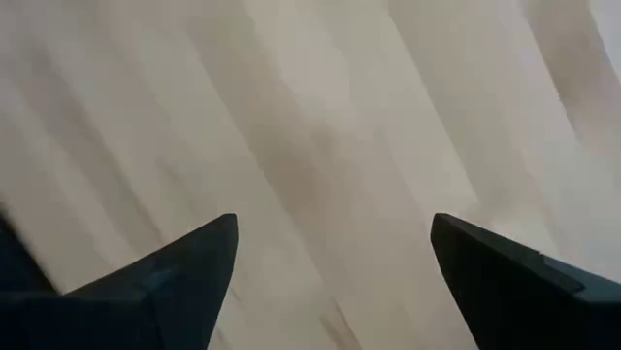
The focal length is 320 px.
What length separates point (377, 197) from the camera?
0.25 meters

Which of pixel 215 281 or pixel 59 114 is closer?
pixel 215 281

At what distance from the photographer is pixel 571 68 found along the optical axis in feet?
0.81

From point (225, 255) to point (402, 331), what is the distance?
0.738ft

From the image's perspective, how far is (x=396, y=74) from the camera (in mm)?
246

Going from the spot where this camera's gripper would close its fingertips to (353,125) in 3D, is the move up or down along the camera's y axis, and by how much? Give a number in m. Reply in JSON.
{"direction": "up", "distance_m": 0.056}

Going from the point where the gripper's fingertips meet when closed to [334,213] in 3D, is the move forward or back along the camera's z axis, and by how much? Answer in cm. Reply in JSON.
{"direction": "forward", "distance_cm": 14.5}

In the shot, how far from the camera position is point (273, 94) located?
9.73 inches

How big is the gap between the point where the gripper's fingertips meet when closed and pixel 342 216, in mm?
147

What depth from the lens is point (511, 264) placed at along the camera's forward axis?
0.243 feet

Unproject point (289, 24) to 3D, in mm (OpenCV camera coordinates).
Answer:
(-15, -115, 243)

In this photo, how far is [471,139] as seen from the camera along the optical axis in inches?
9.84

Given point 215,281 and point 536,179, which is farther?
point 536,179

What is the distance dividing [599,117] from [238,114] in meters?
0.29

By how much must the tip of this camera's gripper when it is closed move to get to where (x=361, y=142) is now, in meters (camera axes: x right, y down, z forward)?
(0.031, -0.043, 0.141)

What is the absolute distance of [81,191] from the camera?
252 millimetres

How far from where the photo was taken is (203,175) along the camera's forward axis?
0.826 ft

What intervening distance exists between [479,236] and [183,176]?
0.728 feet

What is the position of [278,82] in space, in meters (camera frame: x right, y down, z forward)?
(-0.024, -0.072, 0.246)

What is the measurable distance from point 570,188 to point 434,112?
128 millimetres

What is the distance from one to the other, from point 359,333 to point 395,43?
23.7cm

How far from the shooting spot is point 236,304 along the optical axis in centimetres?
26.0

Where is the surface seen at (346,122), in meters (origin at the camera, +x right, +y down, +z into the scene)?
(0.029, -0.041, 0.249)

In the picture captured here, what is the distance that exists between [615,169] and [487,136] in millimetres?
108
